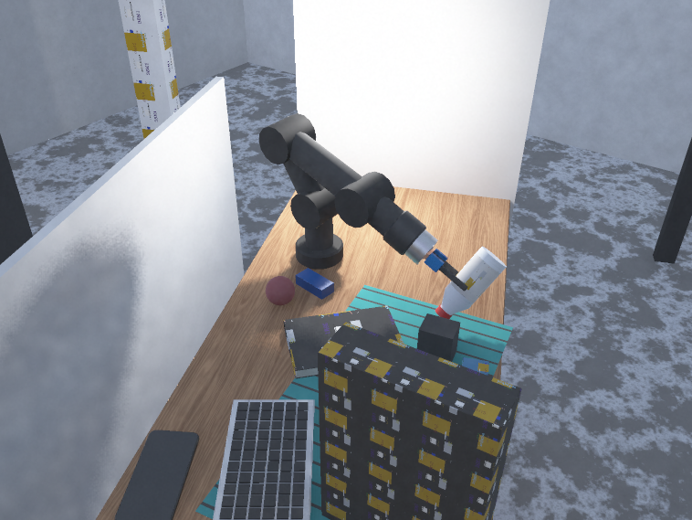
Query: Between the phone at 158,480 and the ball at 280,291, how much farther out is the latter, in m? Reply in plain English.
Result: 0.30 m farther.
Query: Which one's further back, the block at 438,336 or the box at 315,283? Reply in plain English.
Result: The box, by depth.
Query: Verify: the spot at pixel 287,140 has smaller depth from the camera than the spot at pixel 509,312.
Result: yes
